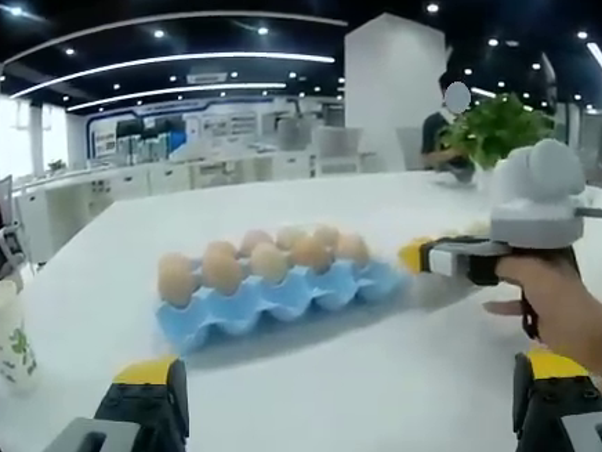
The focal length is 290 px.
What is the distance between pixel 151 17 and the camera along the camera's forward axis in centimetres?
281.7

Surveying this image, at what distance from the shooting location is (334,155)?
10.247 feet

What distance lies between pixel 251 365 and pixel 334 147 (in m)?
3.075

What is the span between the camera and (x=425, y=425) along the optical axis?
0.142 metres

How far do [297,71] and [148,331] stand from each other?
243.22 inches

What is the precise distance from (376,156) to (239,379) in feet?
11.458

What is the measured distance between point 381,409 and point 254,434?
85 millimetres

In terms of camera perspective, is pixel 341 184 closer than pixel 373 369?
No

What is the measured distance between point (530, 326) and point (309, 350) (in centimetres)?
18.4

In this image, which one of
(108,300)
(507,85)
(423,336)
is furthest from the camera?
(507,85)

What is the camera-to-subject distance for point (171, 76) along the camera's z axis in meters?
5.108

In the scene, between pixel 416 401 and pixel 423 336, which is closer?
pixel 416 401

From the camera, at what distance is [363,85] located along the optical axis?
359.1 centimetres

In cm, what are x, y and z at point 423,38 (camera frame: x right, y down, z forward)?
(152.0, -250.6, 304.9)

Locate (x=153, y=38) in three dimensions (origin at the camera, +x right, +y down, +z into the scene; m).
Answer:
(-2.494, -2.936, 3.561)

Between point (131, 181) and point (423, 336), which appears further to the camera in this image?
point (131, 181)

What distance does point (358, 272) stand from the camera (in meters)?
0.298

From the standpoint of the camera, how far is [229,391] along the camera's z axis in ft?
0.611

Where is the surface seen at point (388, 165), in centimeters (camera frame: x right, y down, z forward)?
(105.9, -74.6, 341.5)

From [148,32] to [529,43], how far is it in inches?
232.46

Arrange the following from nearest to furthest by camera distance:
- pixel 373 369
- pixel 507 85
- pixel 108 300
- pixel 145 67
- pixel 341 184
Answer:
1. pixel 373 369
2. pixel 108 300
3. pixel 341 184
4. pixel 507 85
5. pixel 145 67

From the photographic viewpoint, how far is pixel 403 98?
3.216 m

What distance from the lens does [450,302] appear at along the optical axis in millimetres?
276
